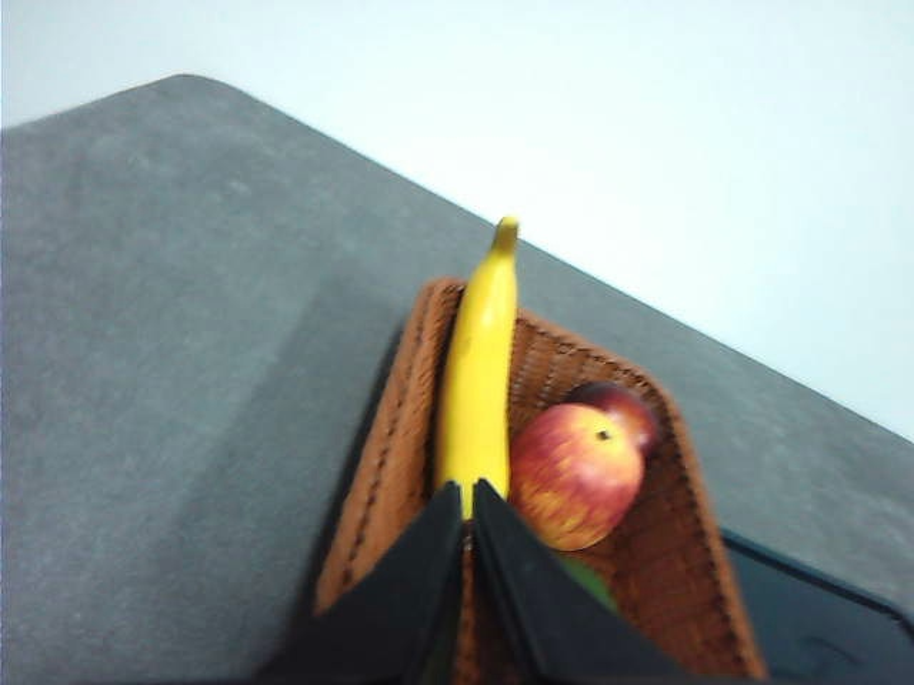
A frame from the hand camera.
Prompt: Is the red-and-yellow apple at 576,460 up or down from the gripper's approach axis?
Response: Move the gripper down.

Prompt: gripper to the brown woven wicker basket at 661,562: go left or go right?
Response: Right, as far as I can tell.

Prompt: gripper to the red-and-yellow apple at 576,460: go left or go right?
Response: Right, as far as I can tell.

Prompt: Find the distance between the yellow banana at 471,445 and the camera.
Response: Estimated at 321 millimetres.

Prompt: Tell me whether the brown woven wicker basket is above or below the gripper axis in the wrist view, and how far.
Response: Moving 161 millimetres down aligns it.

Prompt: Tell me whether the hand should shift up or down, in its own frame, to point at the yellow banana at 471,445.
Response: You'd move down.

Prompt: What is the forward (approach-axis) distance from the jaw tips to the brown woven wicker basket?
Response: That'd be 180 millimetres.

